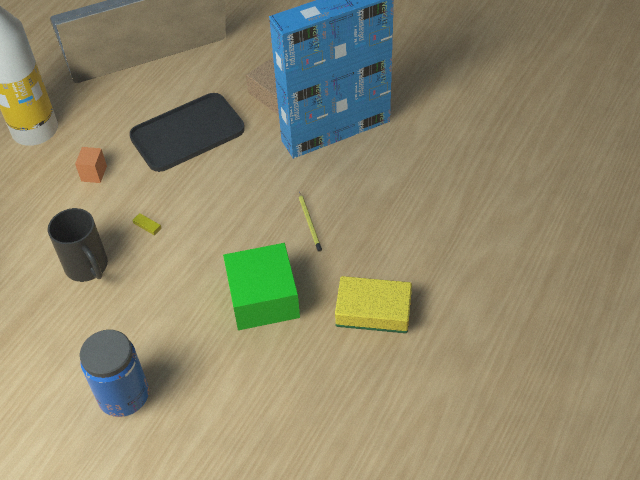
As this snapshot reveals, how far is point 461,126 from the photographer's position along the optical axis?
5.725ft

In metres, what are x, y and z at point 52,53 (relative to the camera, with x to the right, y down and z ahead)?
(-0.541, -0.377, 1.912)

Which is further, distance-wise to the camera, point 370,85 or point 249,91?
point 249,91

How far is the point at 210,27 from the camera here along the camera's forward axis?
1.86m

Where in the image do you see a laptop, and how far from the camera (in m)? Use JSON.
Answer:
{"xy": [134, 33], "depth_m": 1.779}

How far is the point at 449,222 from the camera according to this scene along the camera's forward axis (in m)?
1.61

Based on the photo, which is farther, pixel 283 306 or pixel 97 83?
pixel 97 83

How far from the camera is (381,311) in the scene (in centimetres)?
145.7

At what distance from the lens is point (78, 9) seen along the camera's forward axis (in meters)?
1.98

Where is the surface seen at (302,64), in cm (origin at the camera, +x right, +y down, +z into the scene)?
(-2.9, -28.8, 155.0)

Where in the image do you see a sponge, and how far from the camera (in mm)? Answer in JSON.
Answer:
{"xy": [373, 304], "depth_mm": 1466}

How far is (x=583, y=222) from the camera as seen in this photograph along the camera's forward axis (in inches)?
62.87

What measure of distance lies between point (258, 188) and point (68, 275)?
35.9 cm

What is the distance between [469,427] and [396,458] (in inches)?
4.64

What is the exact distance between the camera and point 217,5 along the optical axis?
5.916ft

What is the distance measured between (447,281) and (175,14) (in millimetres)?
728

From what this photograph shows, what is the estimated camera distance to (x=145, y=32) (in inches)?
70.49

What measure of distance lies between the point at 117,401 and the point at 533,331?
0.64 m

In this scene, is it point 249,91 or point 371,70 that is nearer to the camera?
point 371,70
